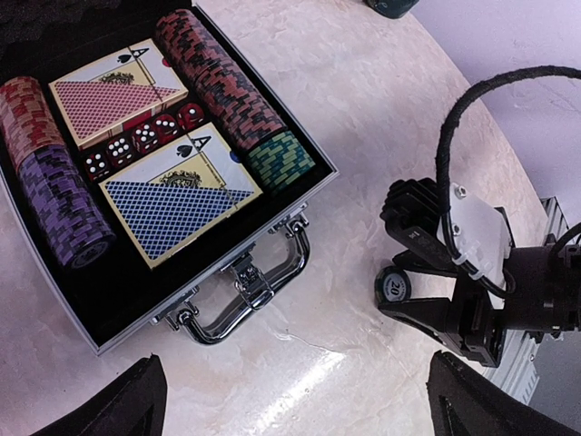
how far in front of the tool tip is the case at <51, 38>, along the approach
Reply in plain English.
The fingertips would draw even with the case at <51, 38> after a forward move of 5.7 in.

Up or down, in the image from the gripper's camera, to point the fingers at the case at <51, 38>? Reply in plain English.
Aiming the end effector at the case at <51, 38> requires, in the camera image, a move up.

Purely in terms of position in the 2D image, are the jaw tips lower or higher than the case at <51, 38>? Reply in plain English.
The jaw tips are lower in the 2D image.

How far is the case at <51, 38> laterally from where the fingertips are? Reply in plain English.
Lining my fingers up with the case at <51, 38> takes a sideways move of 7.0 in left.

